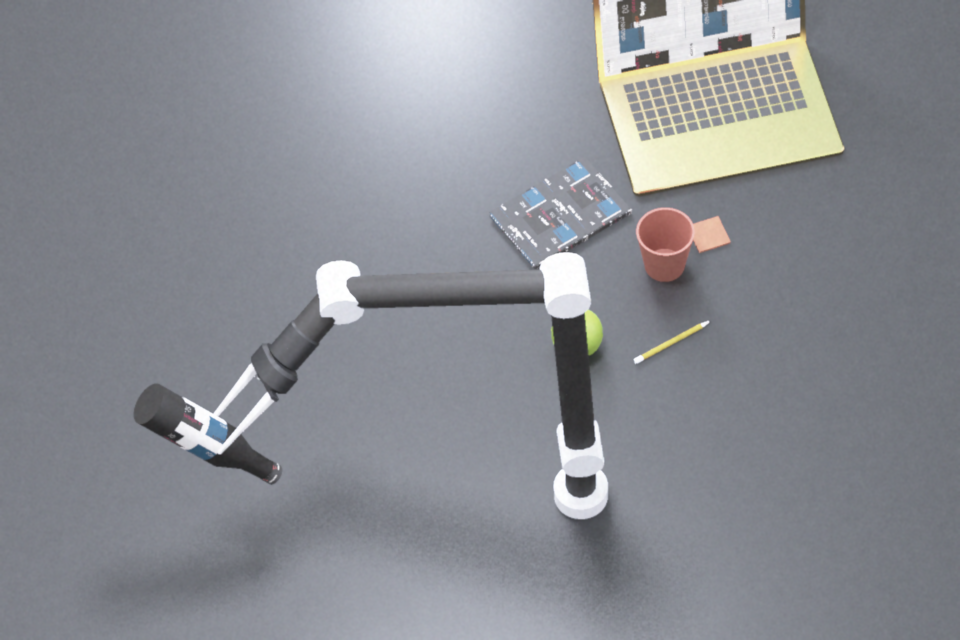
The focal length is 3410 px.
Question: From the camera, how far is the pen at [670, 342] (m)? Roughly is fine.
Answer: 5.0 m

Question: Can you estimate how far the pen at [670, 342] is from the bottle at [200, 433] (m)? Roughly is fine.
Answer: 0.8 m

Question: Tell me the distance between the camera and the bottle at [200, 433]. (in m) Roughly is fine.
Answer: 4.6 m

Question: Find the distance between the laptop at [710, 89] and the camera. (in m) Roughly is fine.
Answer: 5.2 m

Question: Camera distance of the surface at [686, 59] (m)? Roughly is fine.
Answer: 5.3 m

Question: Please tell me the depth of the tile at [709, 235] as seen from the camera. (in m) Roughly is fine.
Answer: 5.1 m

